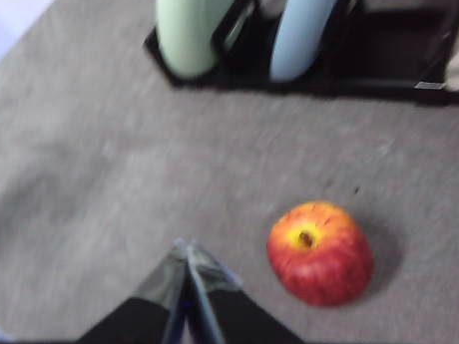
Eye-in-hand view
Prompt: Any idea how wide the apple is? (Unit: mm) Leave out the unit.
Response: 65

